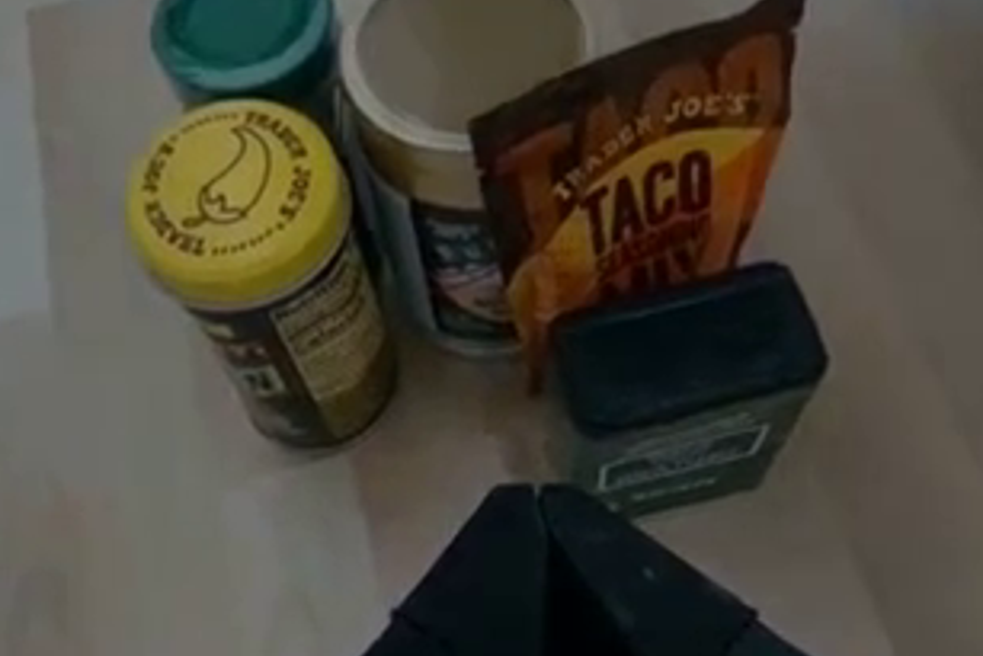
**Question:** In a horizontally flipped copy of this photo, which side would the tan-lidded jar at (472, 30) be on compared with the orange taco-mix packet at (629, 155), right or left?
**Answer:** right

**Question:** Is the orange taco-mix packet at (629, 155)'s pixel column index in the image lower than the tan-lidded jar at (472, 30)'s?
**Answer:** no

